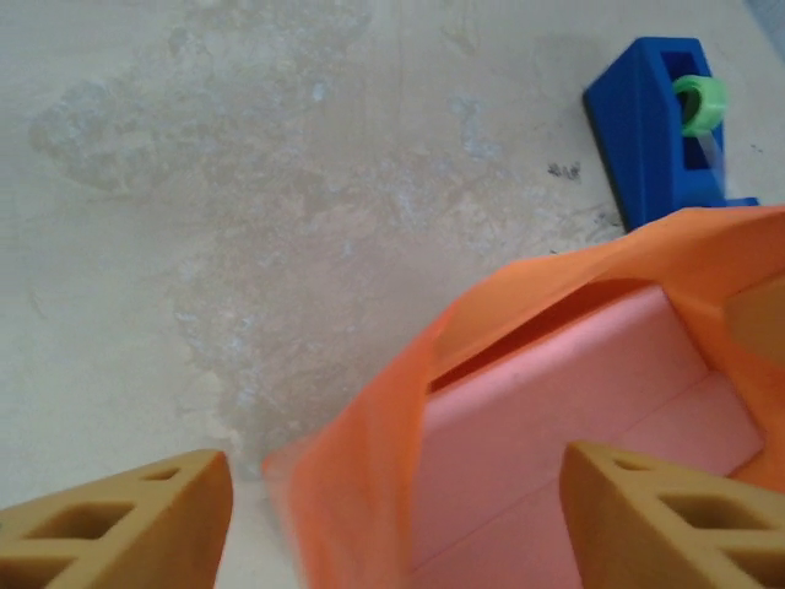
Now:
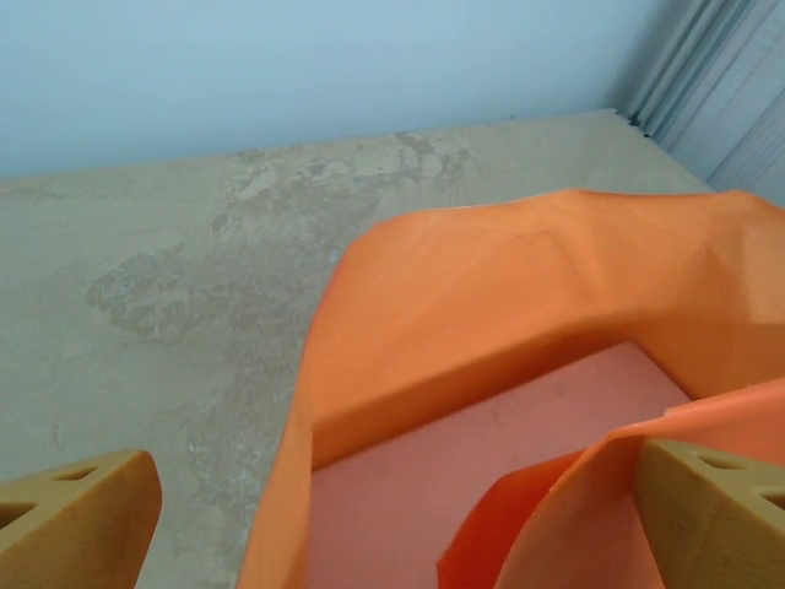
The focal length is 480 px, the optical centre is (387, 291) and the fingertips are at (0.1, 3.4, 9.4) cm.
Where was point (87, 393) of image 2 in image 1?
[58, 257]
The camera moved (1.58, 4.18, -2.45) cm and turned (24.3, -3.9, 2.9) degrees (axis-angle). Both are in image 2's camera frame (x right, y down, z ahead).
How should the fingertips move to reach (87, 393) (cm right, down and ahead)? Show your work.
In image 1: (58, 257)
Lens distortion: small
Without the rotation = (58, 257) rotated by (-24.3, 3.9, -2.9) degrees = (88, 482)
Shift in y = 482 − 393 = 89 px
Pixels from centre = 482 − 291 = 191 px
Depth = (focal length × move down − pixels from centre × move ahead) / shift = (480 × 4.18 − 191 × (-2.45)) / 89 = (2006.4 − (-467.95)) / 89 = 2474.35 / 89 = 27.8 cm
Right of the camera ≈ -17.6 cm
Down from the camera ≈ 6.0 cm
From the fingertips = (right, down, depth) − fingertips = (-17.6, 6.0, 27.8) − (0.1, 3.4, 9.4) = (-17.7, 2.6, 18.4) cm
Between the fingers? no
